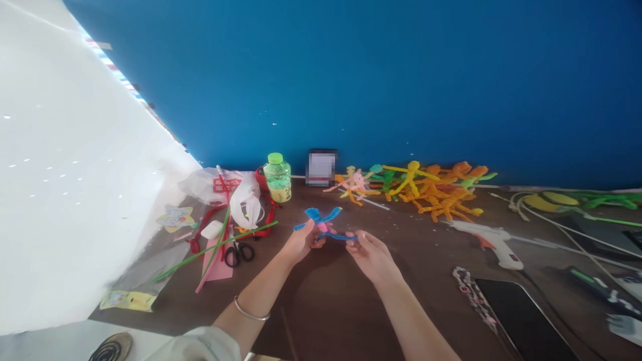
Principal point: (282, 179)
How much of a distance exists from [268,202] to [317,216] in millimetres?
190

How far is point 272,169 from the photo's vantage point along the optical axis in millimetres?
351

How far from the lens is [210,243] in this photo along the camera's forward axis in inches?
15.45

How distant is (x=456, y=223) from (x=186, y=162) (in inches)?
29.98

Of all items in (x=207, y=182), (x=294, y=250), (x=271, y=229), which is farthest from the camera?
(x=207, y=182)

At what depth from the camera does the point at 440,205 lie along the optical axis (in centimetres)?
42.1

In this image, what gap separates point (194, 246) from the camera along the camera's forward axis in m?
0.390

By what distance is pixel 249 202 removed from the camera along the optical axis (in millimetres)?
435

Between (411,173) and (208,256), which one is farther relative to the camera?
(411,173)

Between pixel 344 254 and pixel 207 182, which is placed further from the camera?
pixel 207 182

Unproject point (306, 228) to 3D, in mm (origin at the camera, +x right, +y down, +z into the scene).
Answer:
(46, 125, 308)

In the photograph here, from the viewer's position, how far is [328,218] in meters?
0.315

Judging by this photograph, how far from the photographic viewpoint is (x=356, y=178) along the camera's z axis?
444 mm

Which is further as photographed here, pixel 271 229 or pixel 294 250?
pixel 271 229

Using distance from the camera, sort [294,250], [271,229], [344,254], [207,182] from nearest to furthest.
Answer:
[294,250] → [344,254] → [271,229] → [207,182]

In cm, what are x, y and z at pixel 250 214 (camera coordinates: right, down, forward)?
(-8.3, 11.9, 42.1)

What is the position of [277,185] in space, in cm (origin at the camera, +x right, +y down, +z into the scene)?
(-1.2, 1.8, 38.4)

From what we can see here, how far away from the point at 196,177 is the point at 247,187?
6.62 inches

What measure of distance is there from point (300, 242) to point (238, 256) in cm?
16.4

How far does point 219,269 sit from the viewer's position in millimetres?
345

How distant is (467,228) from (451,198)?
0.322 ft

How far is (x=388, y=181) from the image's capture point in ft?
1.513

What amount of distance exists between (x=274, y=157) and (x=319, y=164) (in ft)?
1.201
